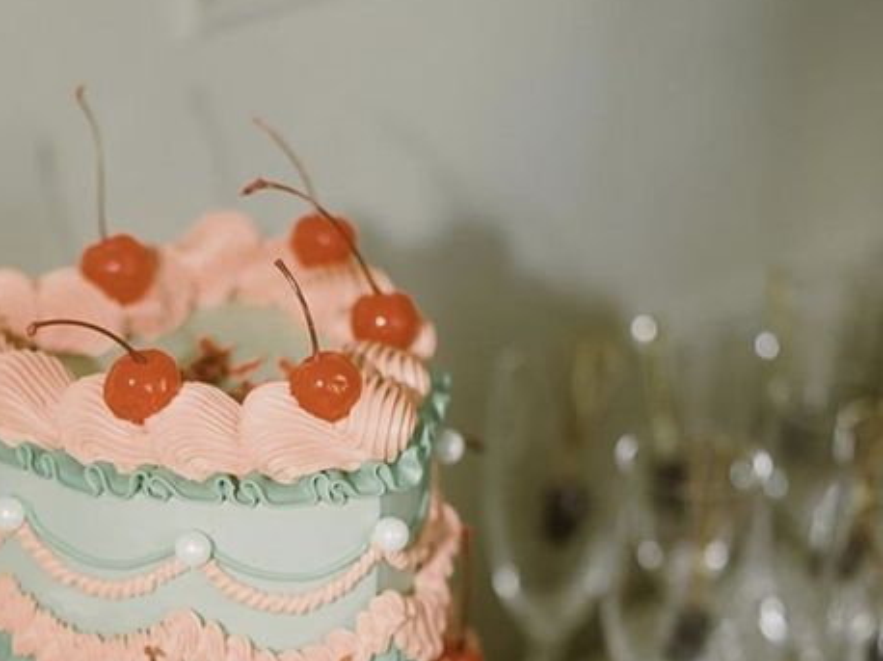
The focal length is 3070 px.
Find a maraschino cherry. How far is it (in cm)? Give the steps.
Location: (114, 249)
Edges: (80, 85), (130, 303)
Size in the image = √((130 − 80)² + (303 − 85)²) = 224 px
Physical size ≈ 6.9 cm
Depth = focal length × physical size / size in the image = 3070 × 6.9 / 224 = 94.6 cm
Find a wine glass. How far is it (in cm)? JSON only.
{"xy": [675, 621], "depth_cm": 115.6}
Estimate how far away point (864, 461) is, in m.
1.144
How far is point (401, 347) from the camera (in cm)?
92.3
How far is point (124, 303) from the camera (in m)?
0.946
